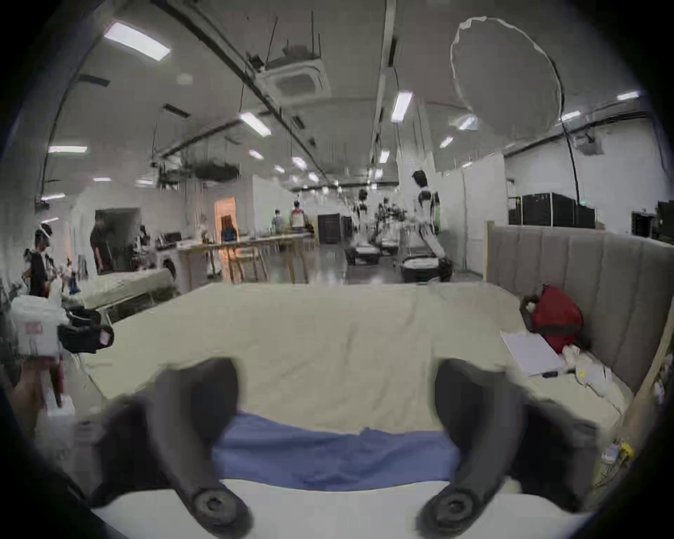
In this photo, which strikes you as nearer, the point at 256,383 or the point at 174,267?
the point at 256,383

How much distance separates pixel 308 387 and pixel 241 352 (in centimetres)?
25.9

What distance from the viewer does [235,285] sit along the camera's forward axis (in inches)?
51.28

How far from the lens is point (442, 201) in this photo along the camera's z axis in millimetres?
3497

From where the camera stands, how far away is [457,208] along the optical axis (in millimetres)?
3010

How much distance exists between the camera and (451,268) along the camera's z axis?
7.542ft

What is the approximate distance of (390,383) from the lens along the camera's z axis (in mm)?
390

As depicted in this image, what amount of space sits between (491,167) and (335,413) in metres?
3.147

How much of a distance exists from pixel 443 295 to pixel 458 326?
1.046ft

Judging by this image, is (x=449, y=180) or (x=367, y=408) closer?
(x=367, y=408)

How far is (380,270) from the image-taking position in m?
3.546

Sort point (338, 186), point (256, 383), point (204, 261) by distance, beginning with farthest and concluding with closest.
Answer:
1. point (338, 186)
2. point (204, 261)
3. point (256, 383)

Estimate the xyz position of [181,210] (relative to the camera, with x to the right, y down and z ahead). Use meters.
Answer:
(-6.005, -2.302, 5.921)

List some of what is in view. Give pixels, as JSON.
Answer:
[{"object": "red bag", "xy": [553, 317]}, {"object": "shirt", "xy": [329, 457]}]

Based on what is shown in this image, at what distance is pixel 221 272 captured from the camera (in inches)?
161.53

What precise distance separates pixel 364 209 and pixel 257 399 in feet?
12.316

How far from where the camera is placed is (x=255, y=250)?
3.183 meters

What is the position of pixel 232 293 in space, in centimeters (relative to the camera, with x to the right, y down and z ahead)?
(-65.2, 14.9, 113.3)
